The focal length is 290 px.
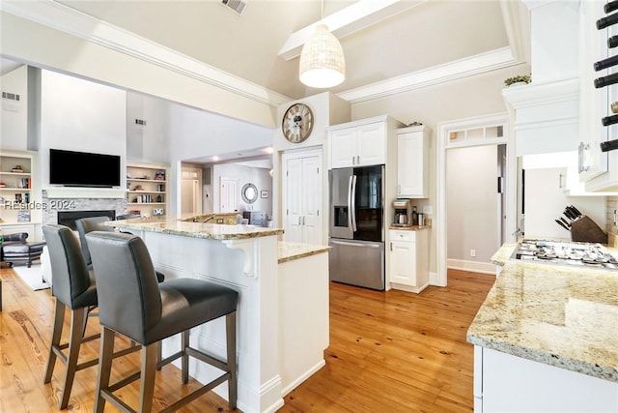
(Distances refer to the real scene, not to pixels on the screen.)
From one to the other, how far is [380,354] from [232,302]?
4.61 feet

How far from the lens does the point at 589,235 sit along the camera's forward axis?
2.21 m

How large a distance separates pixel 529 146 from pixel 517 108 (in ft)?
0.60

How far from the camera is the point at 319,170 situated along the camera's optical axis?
4.74 metres

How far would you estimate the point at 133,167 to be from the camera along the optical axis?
871 centimetres

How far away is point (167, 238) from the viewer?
85.6 inches

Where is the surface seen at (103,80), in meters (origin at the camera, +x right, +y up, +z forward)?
(-2.17, 1.33, 3.11)

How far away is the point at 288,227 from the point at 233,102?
7.27 feet

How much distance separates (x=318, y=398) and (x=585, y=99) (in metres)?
1.99

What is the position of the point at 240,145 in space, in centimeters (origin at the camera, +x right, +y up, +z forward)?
(-157, 140, 678)

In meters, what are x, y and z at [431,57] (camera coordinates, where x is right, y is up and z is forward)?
(1.70, 2.07, 4.09)

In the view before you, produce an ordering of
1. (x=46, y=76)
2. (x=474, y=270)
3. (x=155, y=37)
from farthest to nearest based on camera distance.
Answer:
(x=46, y=76)
(x=474, y=270)
(x=155, y=37)

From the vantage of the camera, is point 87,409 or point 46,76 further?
point 46,76

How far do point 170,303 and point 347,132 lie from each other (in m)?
3.50

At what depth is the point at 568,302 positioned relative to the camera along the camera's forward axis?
0.96 m

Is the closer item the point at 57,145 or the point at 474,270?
the point at 474,270

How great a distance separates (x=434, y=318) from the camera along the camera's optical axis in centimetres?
309

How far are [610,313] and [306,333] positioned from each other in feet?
5.11

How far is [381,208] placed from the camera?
4.02 meters

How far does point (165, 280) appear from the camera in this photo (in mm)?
2197

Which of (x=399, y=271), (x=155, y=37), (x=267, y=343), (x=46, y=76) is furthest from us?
(x=46, y=76)

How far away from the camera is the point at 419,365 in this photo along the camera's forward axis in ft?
7.23

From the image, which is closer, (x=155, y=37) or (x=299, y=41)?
(x=155, y=37)
